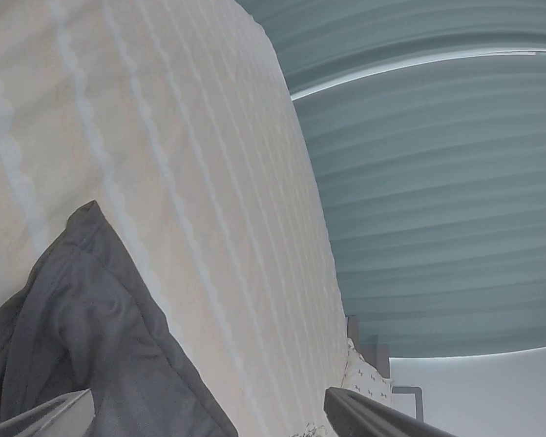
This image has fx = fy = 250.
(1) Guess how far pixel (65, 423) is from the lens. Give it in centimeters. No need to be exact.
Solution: Its depth is about 4 cm.
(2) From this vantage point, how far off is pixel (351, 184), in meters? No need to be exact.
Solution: The camera is 1.46 m from pixel (351, 184).
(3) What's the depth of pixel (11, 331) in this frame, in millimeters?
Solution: Somewhere near 84 mm.
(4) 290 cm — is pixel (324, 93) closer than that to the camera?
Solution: yes
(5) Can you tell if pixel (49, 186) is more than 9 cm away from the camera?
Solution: yes
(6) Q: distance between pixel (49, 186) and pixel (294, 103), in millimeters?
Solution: They're about 1445 mm apart.
